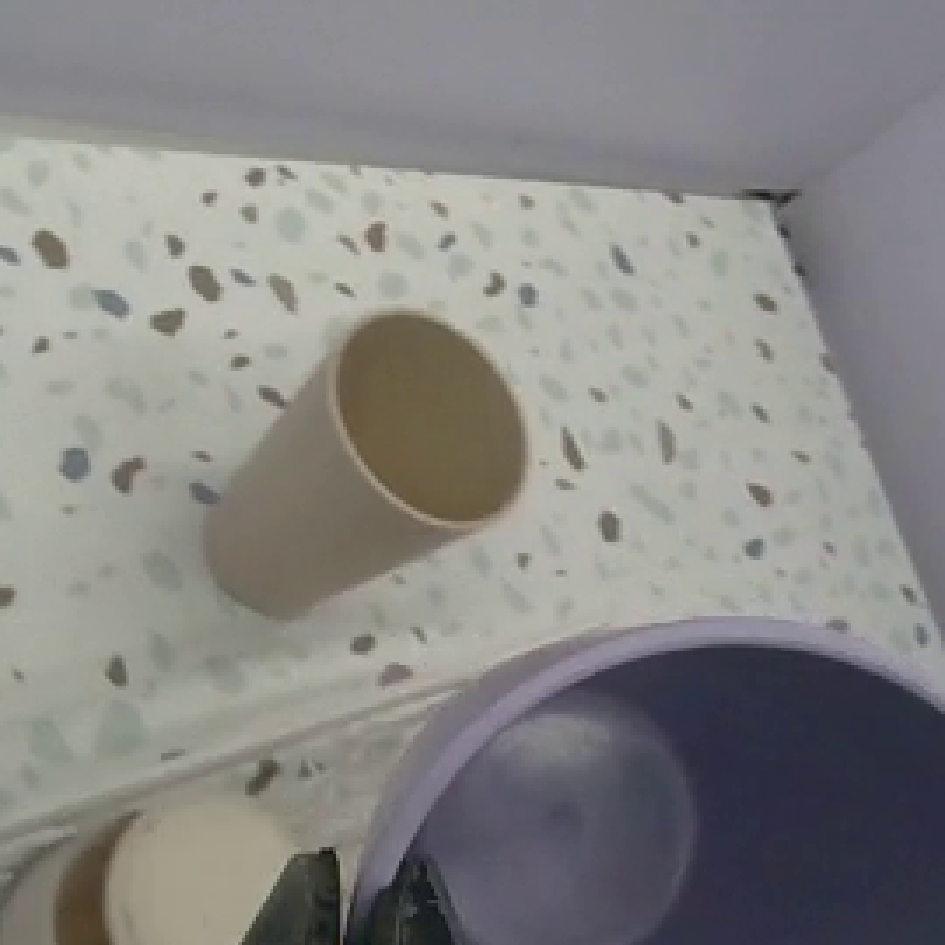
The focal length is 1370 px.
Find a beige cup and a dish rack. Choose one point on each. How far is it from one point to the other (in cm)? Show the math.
Beige cup: at (292, 547), depth ≈ 51.9 cm
Dish rack: at (313, 757), depth ≈ 56.4 cm
Difference in the image plane ≈ 8.3 cm
Depth difference = 56.4 − 51.9 = 4.5 cm
Total distance = √(difference in the image plane² + depth difference²) = √(8.3² + 4.5²) = 9.4 cm
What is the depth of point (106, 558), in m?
0.539
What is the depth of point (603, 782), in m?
0.201
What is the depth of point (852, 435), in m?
0.875
